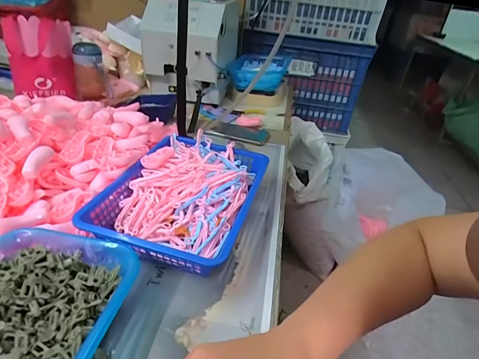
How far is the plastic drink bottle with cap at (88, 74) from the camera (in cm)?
83.1
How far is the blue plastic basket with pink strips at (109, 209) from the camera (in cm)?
51.9
